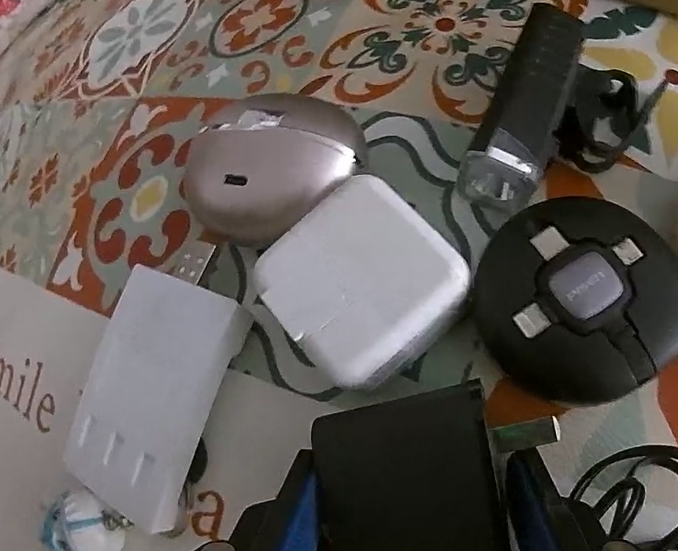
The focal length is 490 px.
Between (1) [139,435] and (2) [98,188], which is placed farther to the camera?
(2) [98,188]

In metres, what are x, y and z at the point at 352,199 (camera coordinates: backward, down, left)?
(-0.124, -0.019, -0.003)

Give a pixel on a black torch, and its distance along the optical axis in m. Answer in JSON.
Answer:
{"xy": [524, 110], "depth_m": 0.120}

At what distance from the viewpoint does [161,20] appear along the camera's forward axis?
0.242 m

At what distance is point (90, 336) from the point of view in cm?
17.6

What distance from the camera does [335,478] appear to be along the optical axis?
10.2 cm

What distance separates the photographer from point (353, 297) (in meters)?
0.116

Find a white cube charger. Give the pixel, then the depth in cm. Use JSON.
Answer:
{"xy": [363, 288], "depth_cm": 11.6}

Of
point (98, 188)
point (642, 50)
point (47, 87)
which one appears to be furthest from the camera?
point (47, 87)

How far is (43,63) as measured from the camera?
28.2 cm

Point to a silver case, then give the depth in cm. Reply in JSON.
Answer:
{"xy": [272, 177], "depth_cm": 13.7}

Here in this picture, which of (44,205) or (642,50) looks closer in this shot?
(642,50)

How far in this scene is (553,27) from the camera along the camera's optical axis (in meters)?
0.128

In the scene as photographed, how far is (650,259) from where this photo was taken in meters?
0.099

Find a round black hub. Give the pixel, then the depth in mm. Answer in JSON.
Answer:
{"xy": [587, 303], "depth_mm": 99}

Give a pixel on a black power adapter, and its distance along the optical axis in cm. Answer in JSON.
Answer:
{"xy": [414, 504], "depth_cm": 9.4}

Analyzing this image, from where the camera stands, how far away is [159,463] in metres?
0.129

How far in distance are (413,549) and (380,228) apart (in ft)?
0.247

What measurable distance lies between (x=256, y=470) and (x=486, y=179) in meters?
0.108

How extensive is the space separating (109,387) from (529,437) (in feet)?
0.418

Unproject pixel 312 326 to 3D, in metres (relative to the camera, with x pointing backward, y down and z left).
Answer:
(-0.116, 0.012, 0.006)

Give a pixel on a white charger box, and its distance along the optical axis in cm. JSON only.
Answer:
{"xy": [150, 402], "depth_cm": 13.7}

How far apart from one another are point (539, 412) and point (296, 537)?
73mm
